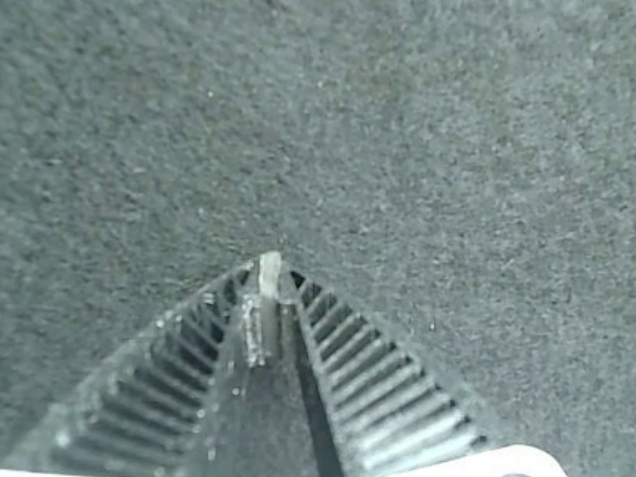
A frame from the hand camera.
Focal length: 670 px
3D dist the spot at (610, 86) to the spot at (378, 108) - 4.8 centimeters.
3D dist the spot at (68, 70) to the spot at (458, 36) - 7.1 centimeters.
3D dist the spot at (30, 467) to the spot at (527, 231) - 9.8 centimeters.
